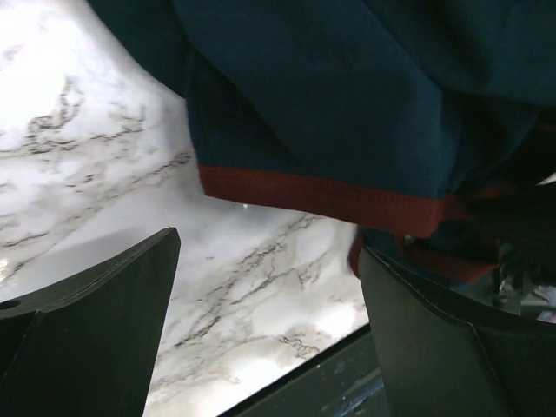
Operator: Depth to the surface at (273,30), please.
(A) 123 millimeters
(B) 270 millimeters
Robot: A
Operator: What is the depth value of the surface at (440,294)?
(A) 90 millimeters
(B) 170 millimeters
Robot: A
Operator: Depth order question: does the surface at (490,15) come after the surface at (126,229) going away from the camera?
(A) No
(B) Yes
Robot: A
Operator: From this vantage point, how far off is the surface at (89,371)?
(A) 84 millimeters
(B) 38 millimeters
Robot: A
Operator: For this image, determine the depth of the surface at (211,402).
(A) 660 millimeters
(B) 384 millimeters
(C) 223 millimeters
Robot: C
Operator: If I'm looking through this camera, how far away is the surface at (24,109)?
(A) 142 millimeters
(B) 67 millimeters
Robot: A
